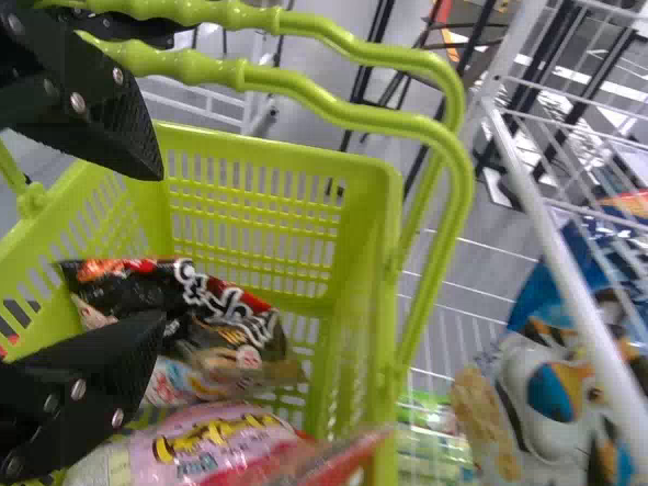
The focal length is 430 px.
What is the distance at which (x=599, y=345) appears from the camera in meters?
0.18

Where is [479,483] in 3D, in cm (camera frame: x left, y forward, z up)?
(-14.8, 40.9, -22.9)

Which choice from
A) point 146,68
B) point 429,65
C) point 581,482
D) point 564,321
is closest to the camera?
point 146,68

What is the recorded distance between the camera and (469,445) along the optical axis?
0.44 metres

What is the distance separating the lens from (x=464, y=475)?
62.8 centimetres

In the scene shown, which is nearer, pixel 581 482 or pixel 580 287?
pixel 580 287

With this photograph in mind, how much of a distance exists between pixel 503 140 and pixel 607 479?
0.26 m

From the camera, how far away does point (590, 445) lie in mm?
323

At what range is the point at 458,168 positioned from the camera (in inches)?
6.33

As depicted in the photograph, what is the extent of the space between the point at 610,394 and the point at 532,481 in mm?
235

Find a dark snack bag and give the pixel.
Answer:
(211, 323)

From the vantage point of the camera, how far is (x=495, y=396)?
41.2cm

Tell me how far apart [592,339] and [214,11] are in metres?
0.21

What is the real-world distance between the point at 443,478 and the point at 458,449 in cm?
5.0

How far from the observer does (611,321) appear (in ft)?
1.15

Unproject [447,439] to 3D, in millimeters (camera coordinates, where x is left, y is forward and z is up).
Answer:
(-191, 667, -305)

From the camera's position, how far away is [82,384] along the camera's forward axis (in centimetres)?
11.9

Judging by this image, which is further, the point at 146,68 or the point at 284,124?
the point at 284,124
